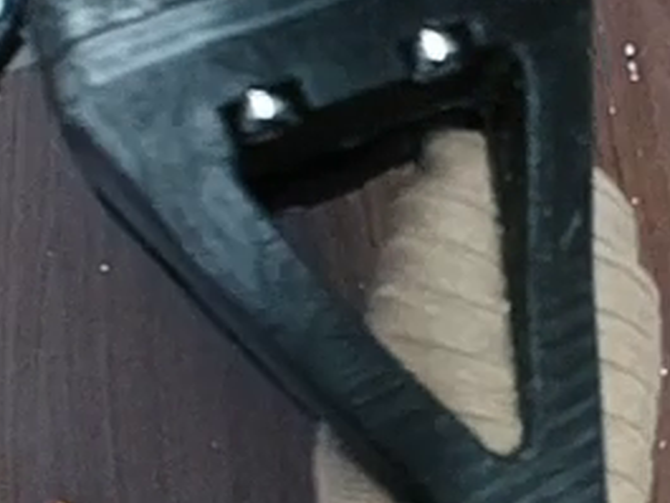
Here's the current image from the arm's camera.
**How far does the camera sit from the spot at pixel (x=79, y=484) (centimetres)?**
46.3

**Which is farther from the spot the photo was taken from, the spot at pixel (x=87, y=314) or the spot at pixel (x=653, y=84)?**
spot at pixel (x=87, y=314)

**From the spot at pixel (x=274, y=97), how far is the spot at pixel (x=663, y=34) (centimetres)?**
30.2

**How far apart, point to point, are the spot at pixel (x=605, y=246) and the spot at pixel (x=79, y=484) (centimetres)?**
42.2

